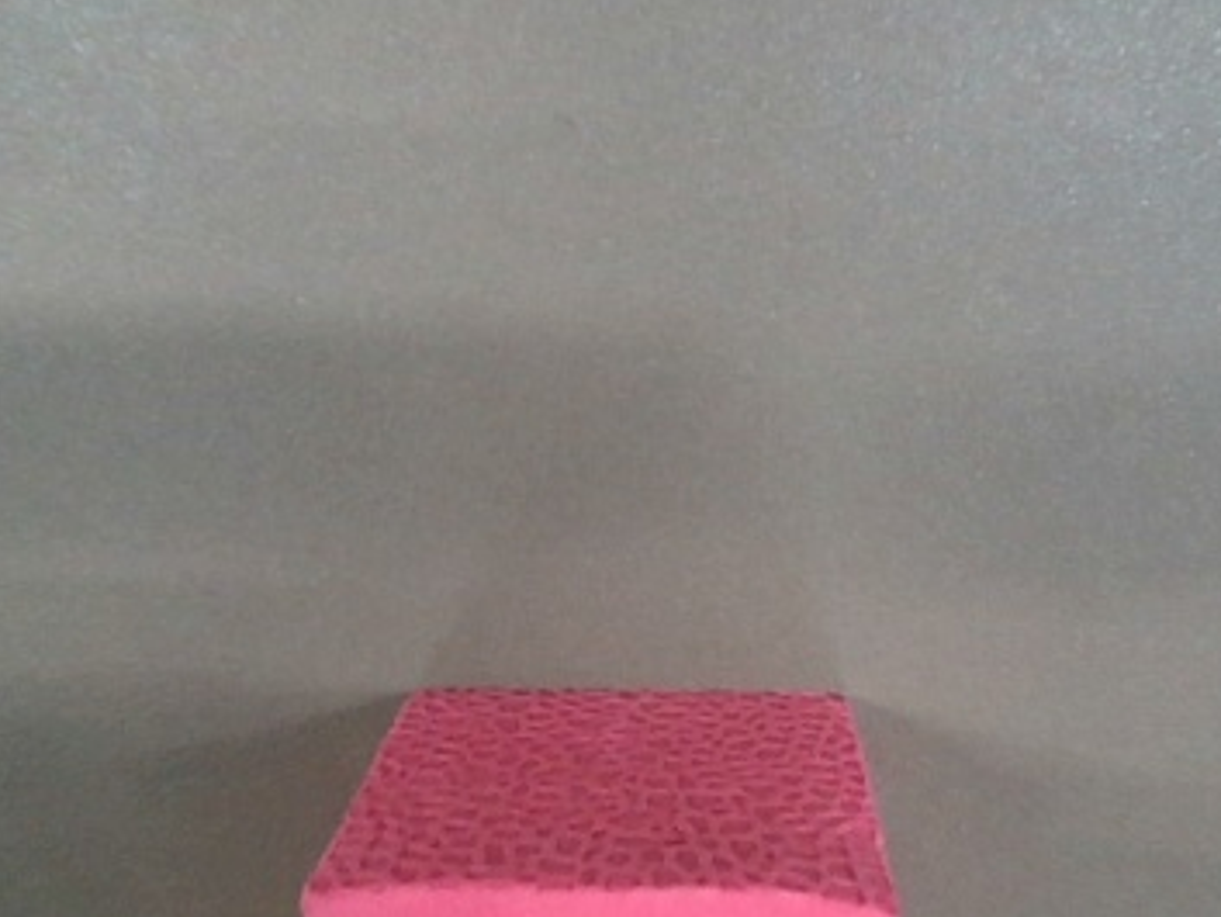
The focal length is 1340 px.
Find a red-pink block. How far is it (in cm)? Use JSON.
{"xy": [548, 849], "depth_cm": 13.5}
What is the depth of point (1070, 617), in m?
0.18
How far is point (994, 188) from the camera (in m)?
0.17
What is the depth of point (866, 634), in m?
0.18
